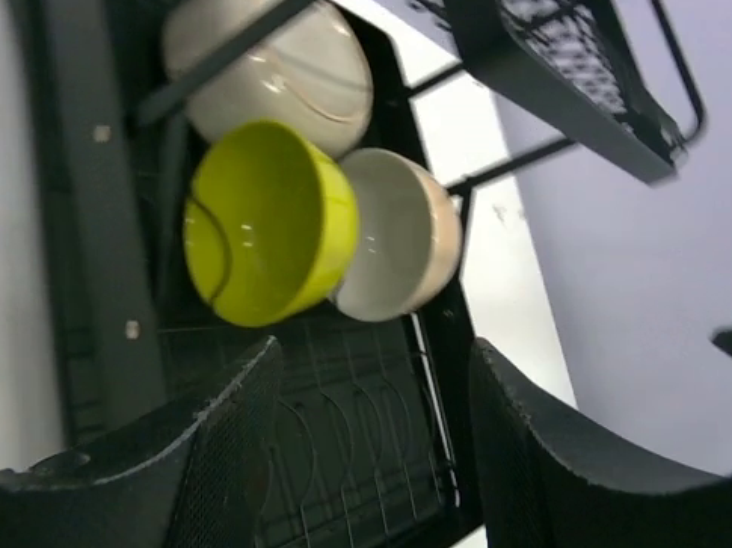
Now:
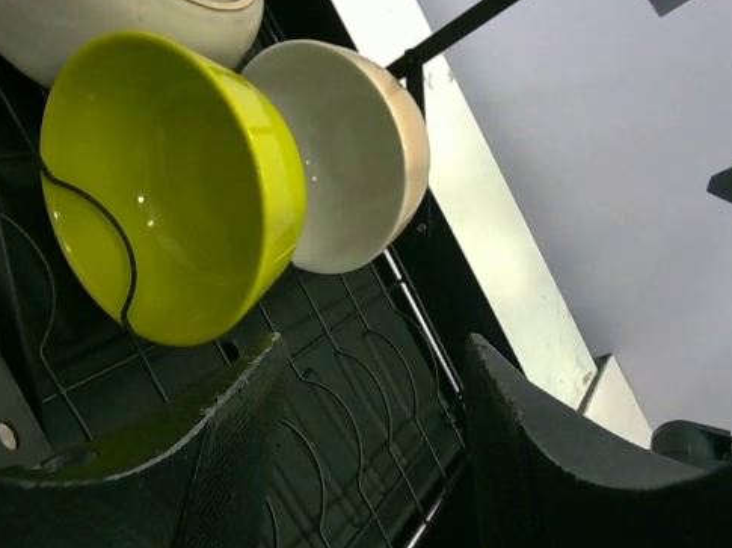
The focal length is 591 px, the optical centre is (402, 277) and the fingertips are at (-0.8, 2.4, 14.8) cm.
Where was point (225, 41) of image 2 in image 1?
[333, 141]
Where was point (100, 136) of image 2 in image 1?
[233, 180]
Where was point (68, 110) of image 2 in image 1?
[218, 160]
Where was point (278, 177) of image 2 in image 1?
[339, 234]
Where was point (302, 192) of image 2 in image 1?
[352, 248]
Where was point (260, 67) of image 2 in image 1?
[351, 162]
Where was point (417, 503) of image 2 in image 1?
[386, 536]
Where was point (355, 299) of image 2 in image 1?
[382, 358]
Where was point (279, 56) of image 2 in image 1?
[366, 157]
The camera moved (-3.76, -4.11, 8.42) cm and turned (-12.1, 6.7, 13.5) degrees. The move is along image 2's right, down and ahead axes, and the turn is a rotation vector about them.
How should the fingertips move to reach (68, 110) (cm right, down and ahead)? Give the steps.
Match in image 1: (218, 160)
Lens distortion: small
Corrected for the turn = (218, 160) rotated by (12.1, -6.7, -13.5) degrees = (84, 76)
Disparity in y = 76 - 110 = -34 px
Pixels from centre = 76 - 277 = -201 px
Depth = (focal length * move down - pixels from centre * move ahead) / disparity = (591 * (-4.11) - (-201) * 8.42) / (-34) = (-2429.01 - (-1692.42)) / (-34) = -736.59 / (-34) = 21.7 cm
Right of the camera: about -12.4 cm
Down from the camera: about -6.2 cm
From the fingertips = (right, down, depth) - fingertips = (-12.4, -6.2, 21.7) - (-0.8, 2.4, 14.8) = (-11.6, -8.6, 6.9) cm
Between the fingers? no
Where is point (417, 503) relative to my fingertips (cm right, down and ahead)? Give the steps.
Match in image 1: (386, 536)
Lens distortion: small
Corrected for the turn = (386, 536) rotated by (12.1, -6.7, -13.5) degrees = (363, 404)
Disparity in y = 404 - 503 = -99 px
Pixels from centre = 404 - 277 = 127 px
Depth = (focal length * move down - pixels from centre * move ahead) / disparity = (591 * (-4.11) - 127 * 8.42) / (-99) = (-2429.01 - 1069.34) / (-99) = -3498.35 / (-99) = 35.3 cm
Right of the camera = (x - centre x) * depth / focal length = (417 - 402) * 35.3 / 591 = 0.9 cm
Down from the camera = (y - centre y) * depth / focal length = (503 - 277) * 35.3 / 591 = 13.5 cm
From the fingertips = (right, down, depth) - fingertips = (0.9, 13.5, 35.3) - (-0.8, 2.4, 14.8) = (1.7, 11.1, 20.5) cm
Between the fingers? no
